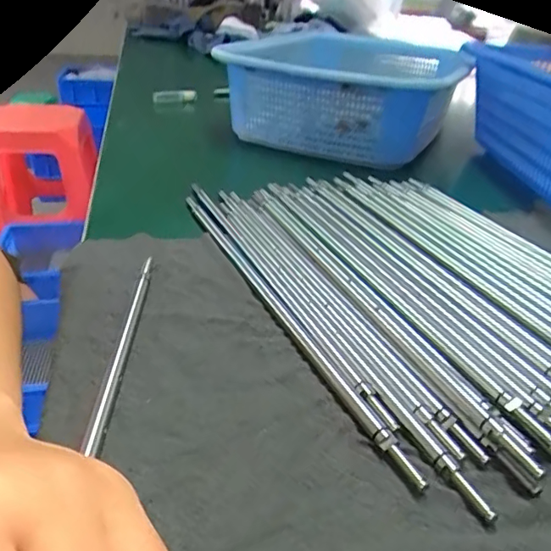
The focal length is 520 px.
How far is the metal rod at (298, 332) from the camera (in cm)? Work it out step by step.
Opposite edges: (190, 195), (424, 490)
Actual size ≈ 20.6 cm
Size in the image = √((424 - 190)² + (490 - 195)²) = 377 px
Depth = focal length · actual size / size in the image = 520 · 20.6 / 377 = 28.4 cm
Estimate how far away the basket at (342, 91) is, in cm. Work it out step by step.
Opposite edges: (211, 54), (453, 97)
Actual size ≈ 27.5 cm
Size in the image = √((453 - 211)² + (97 - 54)²) = 246 px
Depth = focal length · actual size / size in the image = 520 · 27.5 / 246 = 58.1 cm
